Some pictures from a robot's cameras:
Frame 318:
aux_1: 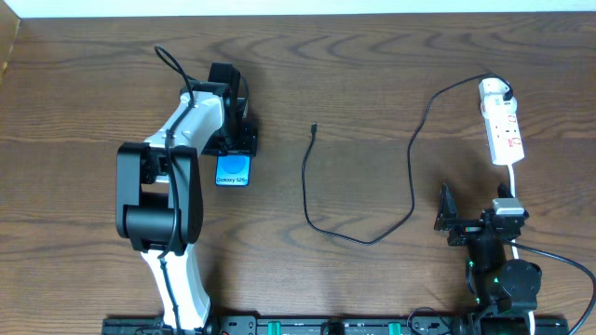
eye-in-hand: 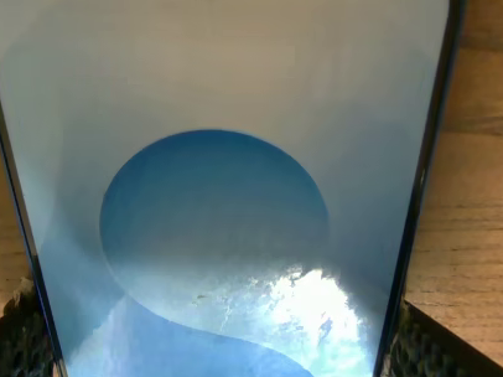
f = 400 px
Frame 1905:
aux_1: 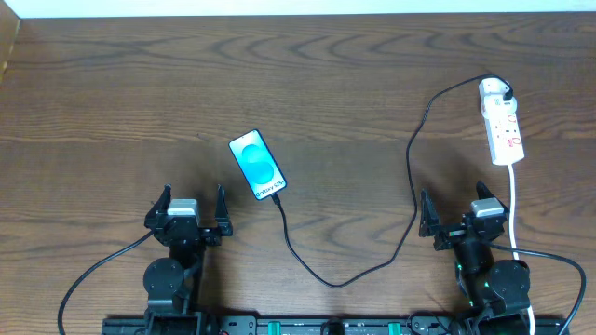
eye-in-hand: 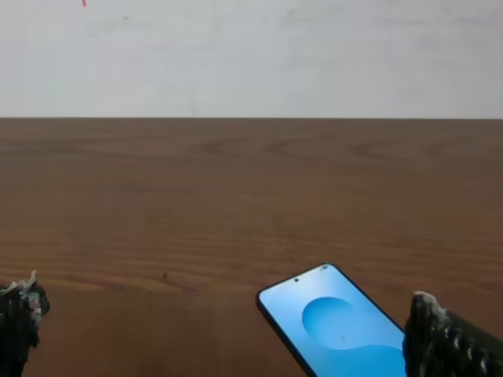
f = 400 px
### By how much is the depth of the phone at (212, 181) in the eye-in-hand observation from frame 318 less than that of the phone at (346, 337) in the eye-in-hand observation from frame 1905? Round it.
20cm

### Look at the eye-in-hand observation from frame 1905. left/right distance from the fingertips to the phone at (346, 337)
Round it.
8cm to the right

